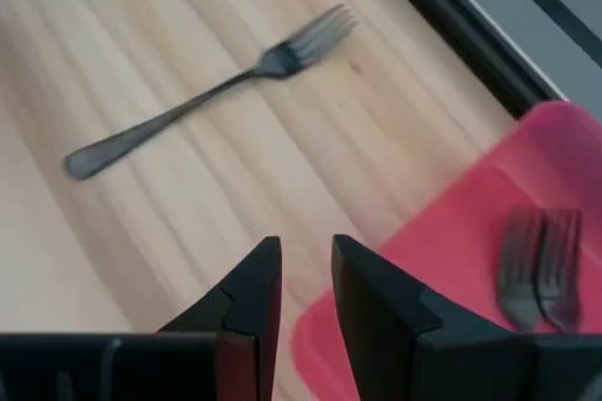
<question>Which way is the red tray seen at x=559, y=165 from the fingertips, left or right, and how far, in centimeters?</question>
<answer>15.5 centimeters right</answer>
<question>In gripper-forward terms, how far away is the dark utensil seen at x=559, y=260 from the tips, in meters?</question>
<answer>0.103 meters</answer>
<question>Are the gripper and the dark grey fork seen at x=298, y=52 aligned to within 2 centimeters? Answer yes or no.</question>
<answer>no</answer>
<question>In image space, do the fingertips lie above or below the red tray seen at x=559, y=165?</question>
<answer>below</answer>
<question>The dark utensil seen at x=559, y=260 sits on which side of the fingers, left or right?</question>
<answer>right</answer>
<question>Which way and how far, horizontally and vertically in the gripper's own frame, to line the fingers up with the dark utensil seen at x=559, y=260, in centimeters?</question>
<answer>15.5 centimeters right and 6.6 centimeters down</answer>
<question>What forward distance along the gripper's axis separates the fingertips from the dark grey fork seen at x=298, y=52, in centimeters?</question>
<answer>18.9 centimeters</answer>
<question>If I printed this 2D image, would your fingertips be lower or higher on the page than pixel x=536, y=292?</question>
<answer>higher</answer>
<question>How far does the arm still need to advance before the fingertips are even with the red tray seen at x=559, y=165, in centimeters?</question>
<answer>12.2 centimeters</answer>
